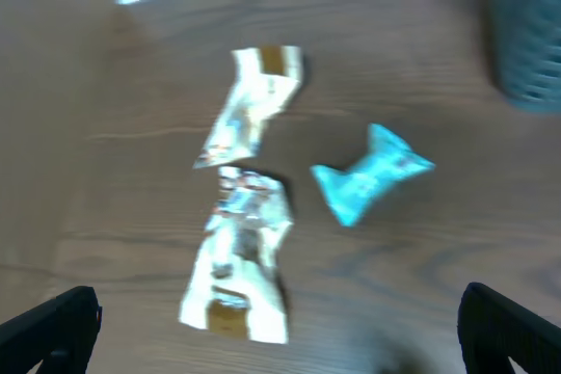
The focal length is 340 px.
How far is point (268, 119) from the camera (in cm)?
52.6
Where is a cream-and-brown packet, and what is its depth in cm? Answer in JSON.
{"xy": [231, 305], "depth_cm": 42.4}
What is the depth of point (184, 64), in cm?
63.3
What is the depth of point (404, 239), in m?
0.404
